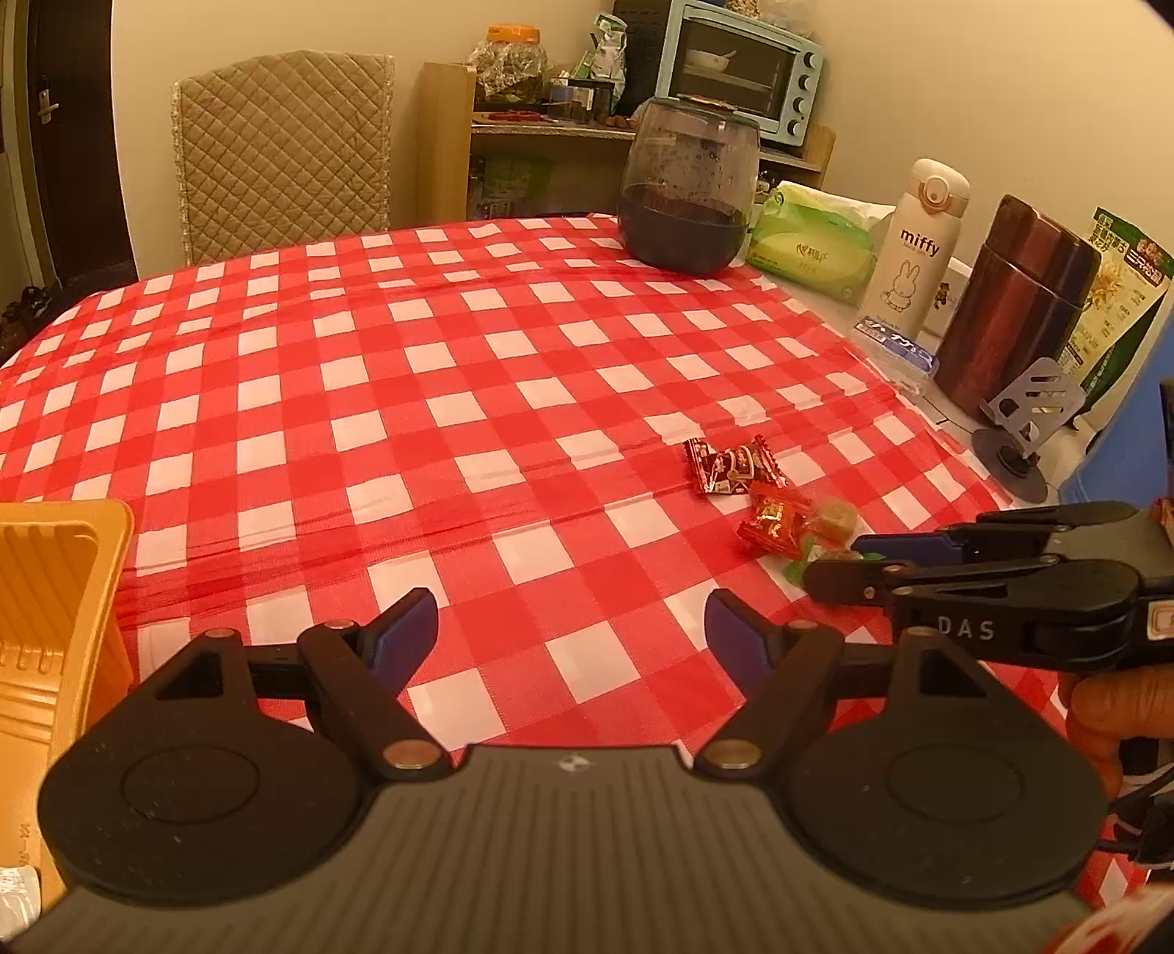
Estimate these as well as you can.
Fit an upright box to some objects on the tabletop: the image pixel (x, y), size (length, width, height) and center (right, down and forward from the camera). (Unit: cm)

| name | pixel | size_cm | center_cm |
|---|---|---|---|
| red candy | [775, 525] | [4.6, 3.3, 1.5] | [9.4, 2.1, 26.0] |

